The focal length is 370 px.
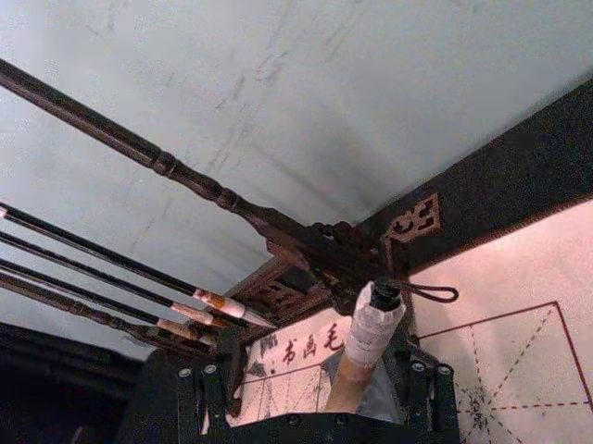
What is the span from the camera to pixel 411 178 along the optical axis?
34.1 cm

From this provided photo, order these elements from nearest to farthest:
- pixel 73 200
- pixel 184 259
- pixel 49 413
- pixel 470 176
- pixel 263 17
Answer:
pixel 263 17
pixel 470 176
pixel 73 200
pixel 184 259
pixel 49 413

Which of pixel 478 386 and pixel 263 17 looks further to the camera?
pixel 263 17

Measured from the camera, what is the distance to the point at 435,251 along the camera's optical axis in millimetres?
282

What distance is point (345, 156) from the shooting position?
13.03 inches

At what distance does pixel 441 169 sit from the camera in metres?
0.327

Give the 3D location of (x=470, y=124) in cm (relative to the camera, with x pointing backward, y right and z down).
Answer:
(-28.7, 13.9, -7.8)

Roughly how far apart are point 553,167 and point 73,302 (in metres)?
0.427

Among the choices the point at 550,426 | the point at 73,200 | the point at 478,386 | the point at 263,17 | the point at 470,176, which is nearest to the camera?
the point at 550,426

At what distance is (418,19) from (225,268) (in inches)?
15.64

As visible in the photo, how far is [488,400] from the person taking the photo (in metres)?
0.200

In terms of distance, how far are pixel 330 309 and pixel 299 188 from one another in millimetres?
125

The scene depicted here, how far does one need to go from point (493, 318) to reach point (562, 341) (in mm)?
39

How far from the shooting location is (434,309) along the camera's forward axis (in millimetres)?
258

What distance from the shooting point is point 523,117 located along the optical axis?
275 mm

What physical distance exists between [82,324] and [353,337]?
861mm

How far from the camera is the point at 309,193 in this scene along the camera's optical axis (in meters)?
0.377

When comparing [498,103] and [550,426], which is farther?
[498,103]

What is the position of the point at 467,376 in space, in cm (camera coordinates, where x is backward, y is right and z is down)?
(-21.6, 10.4, 9.2)

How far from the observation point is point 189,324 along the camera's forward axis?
0.359 meters

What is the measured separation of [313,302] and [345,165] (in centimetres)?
13.0

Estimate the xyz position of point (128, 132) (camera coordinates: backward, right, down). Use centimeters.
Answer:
(-19.4, -8.9, -4.8)
